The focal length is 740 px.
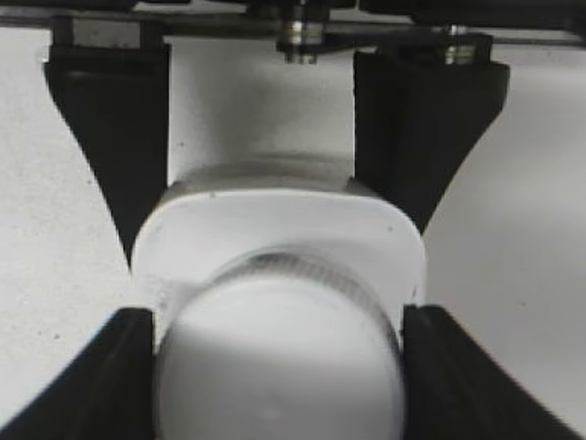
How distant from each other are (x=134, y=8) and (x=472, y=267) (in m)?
0.144

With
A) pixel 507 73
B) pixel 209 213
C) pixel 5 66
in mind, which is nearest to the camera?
pixel 209 213

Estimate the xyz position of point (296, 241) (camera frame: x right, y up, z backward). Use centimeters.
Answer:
(0.1, -0.4, -13.2)

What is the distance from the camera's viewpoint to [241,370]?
0.105 meters

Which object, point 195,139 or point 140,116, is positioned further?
point 195,139

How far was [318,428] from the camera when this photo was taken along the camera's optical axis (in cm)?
10.5

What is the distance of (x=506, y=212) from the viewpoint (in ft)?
0.812

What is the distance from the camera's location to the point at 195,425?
0.107m

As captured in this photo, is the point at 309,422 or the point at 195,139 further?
the point at 195,139

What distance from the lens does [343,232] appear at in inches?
5.36

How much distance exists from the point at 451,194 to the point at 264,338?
0.513 feet

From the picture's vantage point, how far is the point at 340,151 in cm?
24.6

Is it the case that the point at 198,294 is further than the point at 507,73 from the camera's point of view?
No

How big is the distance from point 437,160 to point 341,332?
0.068 m

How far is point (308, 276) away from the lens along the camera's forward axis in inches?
4.19

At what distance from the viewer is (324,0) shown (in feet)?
0.434

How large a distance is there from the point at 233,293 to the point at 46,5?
0.081 meters

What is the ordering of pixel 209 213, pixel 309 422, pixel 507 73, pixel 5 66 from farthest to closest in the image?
pixel 5 66
pixel 507 73
pixel 209 213
pixel 309 422

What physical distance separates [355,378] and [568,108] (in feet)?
0.571

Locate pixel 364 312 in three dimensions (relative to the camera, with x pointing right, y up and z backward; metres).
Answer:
(0.010, -0.013, -0.106)

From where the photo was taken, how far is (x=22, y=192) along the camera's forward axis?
9.67 inches

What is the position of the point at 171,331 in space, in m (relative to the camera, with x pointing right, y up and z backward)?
(-0.017, -0.016, -0.107)

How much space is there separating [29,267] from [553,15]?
176 mm
